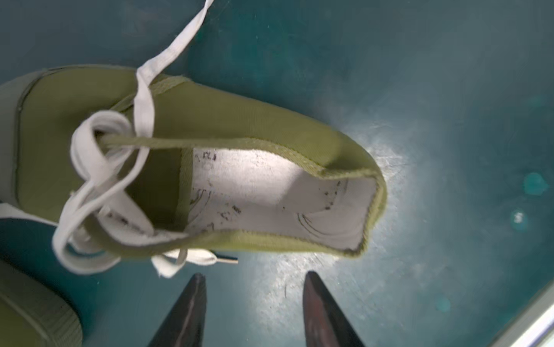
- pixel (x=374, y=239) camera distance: 217mm.
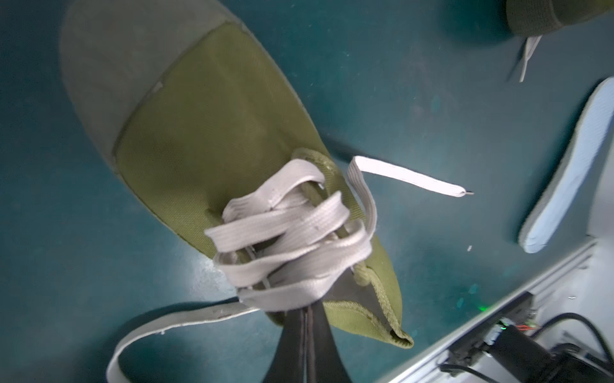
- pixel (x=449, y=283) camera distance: 288mm.
